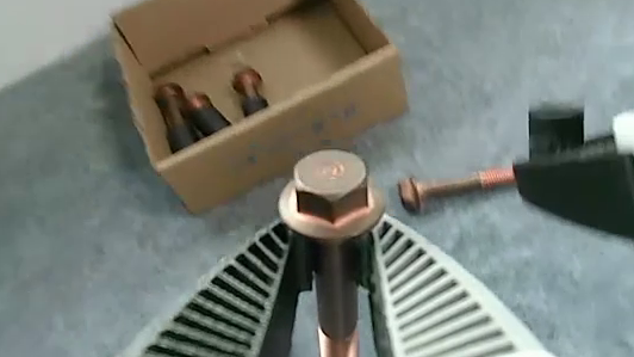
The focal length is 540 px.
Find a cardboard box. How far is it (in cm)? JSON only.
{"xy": [272, 11], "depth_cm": 41.4}
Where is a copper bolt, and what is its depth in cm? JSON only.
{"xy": [415, 192], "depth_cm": 29.9}
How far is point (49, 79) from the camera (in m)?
0.435
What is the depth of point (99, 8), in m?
0.442
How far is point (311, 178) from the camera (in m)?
0.113
